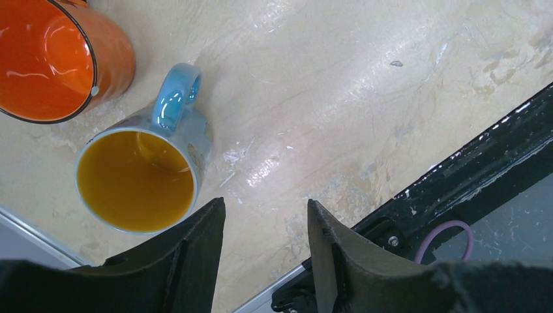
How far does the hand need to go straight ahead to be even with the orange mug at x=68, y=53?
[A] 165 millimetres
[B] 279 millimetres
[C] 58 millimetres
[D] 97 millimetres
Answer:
[A]
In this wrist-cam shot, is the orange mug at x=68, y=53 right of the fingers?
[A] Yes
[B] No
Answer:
[B]
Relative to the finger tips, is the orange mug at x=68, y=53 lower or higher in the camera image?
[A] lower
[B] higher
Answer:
[B]
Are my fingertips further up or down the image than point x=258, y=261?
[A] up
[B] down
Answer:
[A]
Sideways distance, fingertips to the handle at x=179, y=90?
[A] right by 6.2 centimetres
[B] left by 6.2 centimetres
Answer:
[B]
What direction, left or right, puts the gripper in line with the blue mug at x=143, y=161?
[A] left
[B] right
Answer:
[A]
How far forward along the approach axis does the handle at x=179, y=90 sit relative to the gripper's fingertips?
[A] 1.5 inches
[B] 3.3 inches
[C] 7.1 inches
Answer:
[B]
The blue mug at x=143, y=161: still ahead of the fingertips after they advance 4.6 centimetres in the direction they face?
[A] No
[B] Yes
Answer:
[B]
